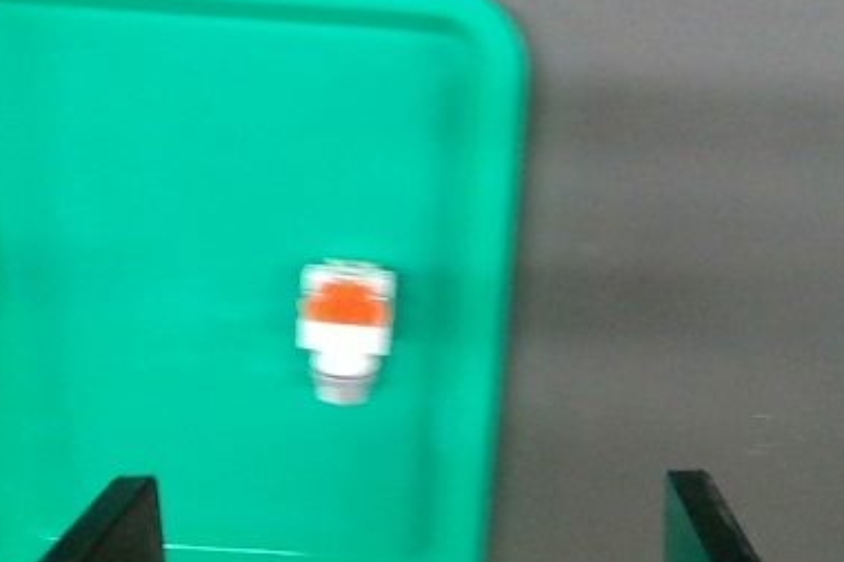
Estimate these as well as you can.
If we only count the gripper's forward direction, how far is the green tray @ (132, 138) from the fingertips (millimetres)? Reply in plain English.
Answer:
Approx. 235 millimeters.
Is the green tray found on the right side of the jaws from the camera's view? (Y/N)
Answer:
N
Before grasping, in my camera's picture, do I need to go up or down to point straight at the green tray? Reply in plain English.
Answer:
Up.
